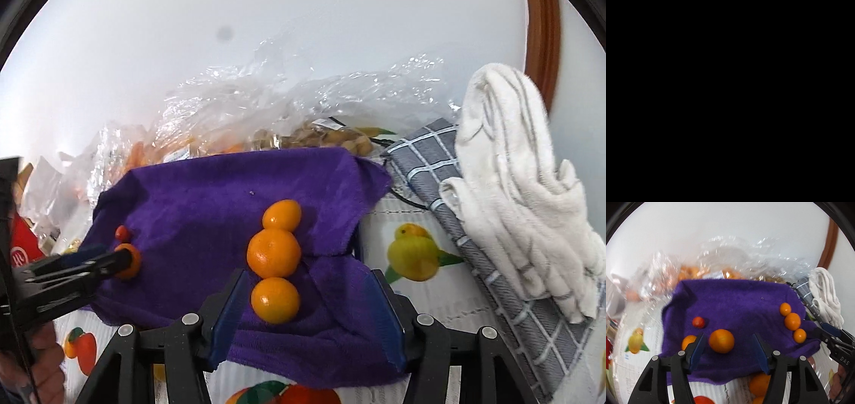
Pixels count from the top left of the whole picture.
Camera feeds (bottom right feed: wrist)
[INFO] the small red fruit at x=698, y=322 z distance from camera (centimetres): 16.3
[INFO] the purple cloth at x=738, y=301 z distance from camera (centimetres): 23.3
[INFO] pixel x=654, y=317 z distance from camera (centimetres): 17.7
